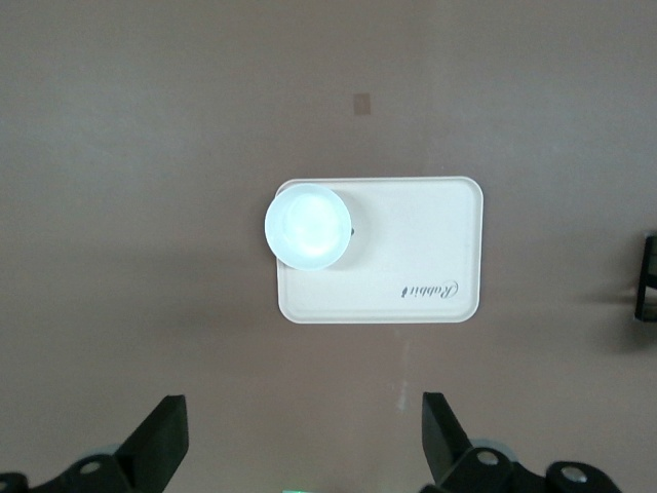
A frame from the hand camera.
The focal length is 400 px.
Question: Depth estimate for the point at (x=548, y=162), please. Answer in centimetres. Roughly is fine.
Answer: 58

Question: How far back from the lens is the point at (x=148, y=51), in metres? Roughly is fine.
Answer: 0.57

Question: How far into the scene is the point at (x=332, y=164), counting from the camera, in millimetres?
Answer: 587

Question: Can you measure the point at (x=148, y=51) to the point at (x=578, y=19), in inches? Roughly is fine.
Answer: 24

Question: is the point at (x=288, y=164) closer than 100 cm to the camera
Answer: Yes

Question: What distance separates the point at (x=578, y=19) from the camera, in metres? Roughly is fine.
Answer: 0.54

